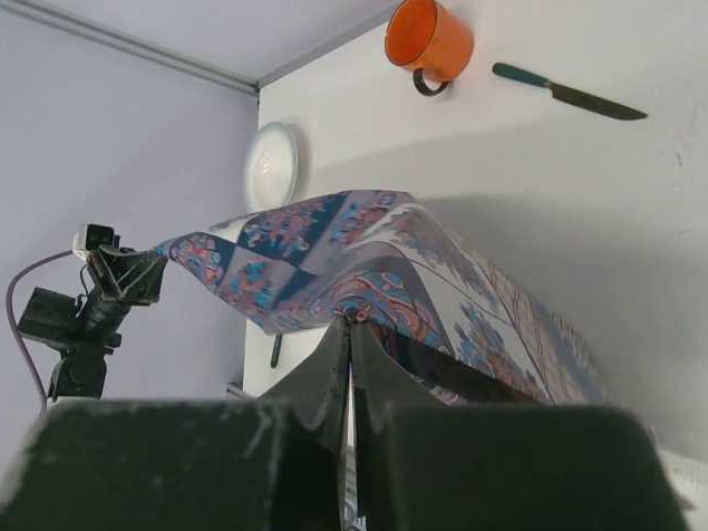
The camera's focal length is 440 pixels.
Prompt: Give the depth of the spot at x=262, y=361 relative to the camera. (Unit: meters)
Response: 0.940

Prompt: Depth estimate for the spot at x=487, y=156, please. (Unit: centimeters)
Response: 55.7

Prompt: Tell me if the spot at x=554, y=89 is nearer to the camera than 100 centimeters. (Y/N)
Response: Y

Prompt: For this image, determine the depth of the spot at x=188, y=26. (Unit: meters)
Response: 0.812

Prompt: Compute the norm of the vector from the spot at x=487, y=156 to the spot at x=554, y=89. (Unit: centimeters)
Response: 10.5

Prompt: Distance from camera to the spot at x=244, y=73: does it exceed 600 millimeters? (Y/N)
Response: Y

